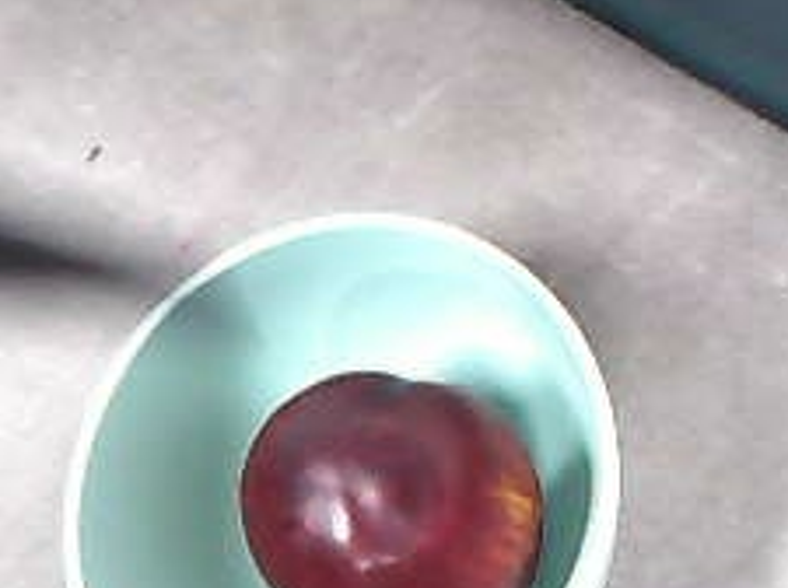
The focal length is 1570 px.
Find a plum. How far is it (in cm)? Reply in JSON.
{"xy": [394, 512], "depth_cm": 30.9}
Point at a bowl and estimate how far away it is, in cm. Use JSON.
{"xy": [155, 544], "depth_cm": 34.5}
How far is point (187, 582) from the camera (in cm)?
34.7
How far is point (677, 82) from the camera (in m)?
0.387
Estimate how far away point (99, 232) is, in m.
0.425
